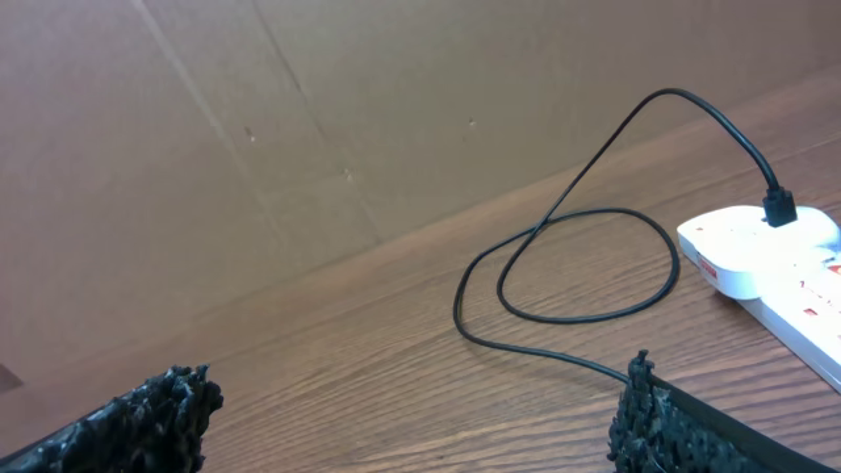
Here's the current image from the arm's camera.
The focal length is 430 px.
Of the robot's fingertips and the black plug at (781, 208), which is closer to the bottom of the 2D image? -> the robot's fingertips
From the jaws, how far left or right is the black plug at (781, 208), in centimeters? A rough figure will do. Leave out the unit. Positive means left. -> -22
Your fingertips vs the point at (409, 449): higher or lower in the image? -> higher
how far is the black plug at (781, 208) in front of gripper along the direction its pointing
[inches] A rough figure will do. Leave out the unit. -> 7
